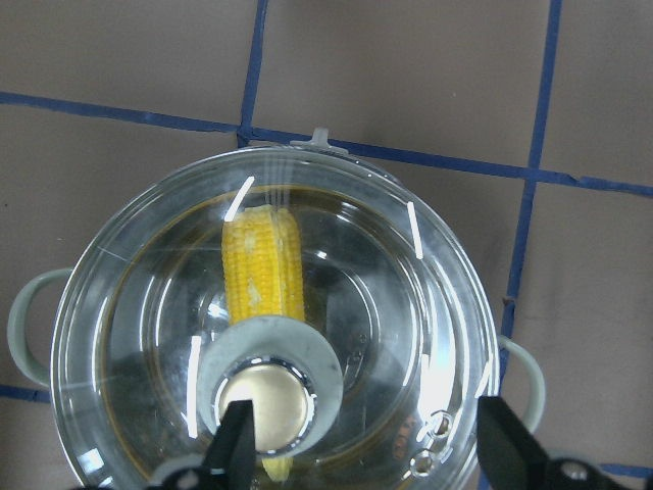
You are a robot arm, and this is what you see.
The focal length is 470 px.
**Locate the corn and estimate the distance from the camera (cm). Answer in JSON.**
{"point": [262, 271], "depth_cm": 29.1}

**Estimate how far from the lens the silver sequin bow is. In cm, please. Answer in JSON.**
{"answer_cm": null}

